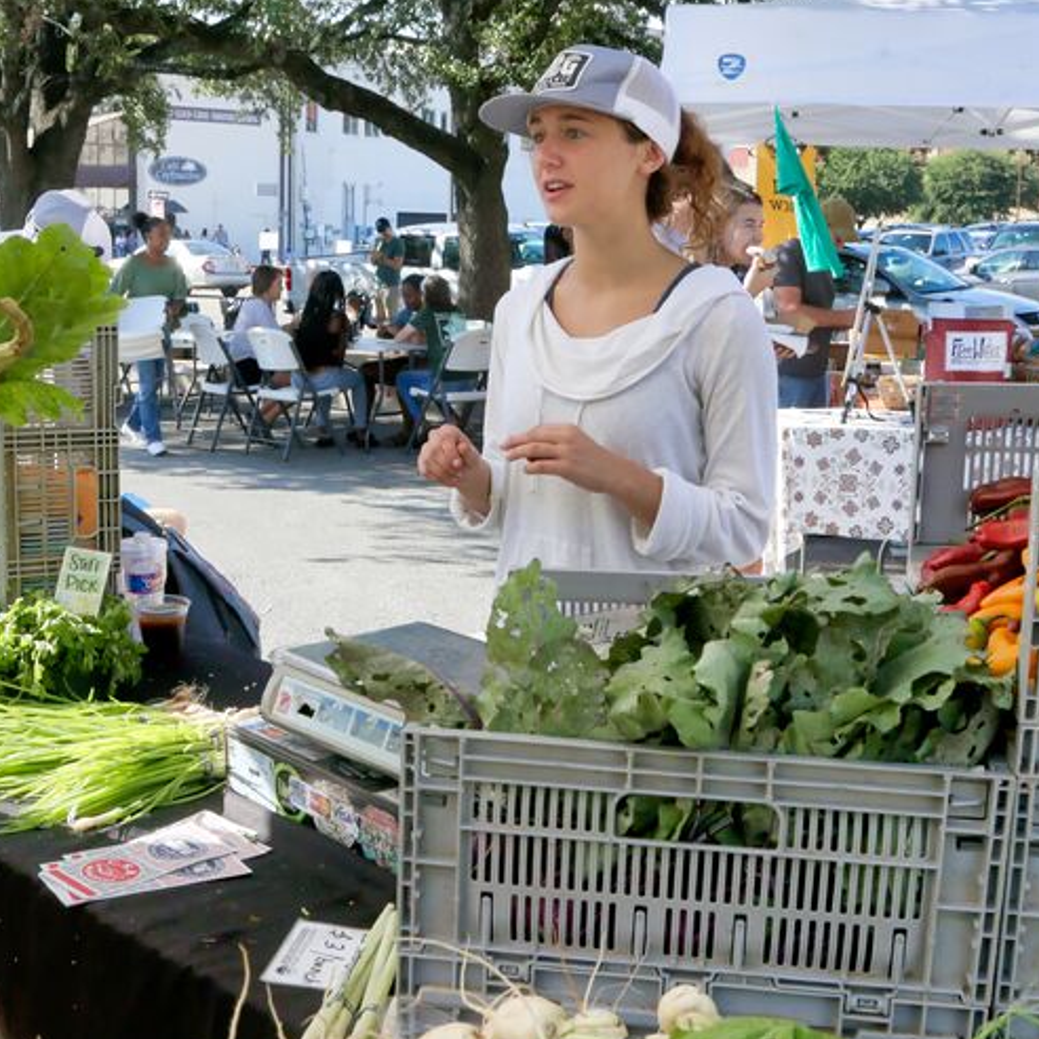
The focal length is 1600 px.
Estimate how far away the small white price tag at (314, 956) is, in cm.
191.5
